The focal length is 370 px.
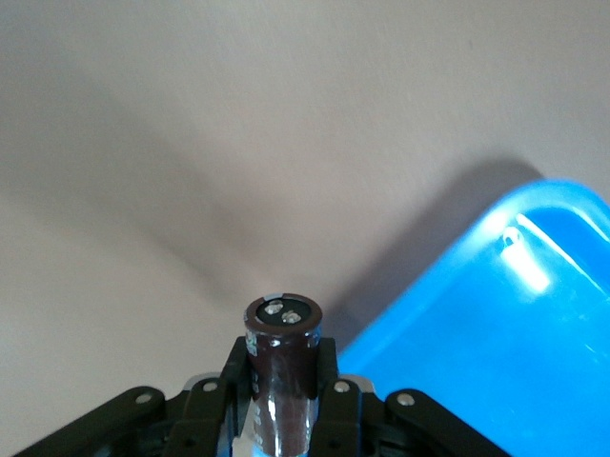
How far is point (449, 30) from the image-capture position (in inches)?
7.38

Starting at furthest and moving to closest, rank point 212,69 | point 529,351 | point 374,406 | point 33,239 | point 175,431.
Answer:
point 529,351 > point 33,239 > point 212,69 > point 374,406 > point 175,431

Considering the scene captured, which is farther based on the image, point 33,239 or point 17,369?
point 17,369

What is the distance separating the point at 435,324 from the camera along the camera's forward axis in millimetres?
238

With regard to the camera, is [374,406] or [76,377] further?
[76,377]

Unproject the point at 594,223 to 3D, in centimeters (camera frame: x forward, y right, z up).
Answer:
(18.6, 14.5, 0.5)

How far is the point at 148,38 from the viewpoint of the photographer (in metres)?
0.189

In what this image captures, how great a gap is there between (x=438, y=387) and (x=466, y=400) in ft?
0.078

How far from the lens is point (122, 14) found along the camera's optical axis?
0.186 meters

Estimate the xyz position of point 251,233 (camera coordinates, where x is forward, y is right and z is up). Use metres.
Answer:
(0.222, -0.034, -0.001)

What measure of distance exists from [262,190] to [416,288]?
0.332ft

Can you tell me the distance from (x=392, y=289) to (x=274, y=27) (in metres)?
0.164

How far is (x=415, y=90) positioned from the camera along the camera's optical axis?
0.645 ft

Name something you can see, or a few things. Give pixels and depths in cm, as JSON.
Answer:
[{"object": "electrolytic capacitor", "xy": [282, 357], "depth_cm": 13.4}]

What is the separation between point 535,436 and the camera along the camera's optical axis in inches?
10.50

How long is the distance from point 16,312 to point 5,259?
3.8 cm

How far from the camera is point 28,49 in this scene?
0.191 m

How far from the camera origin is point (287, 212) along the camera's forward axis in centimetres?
21.8
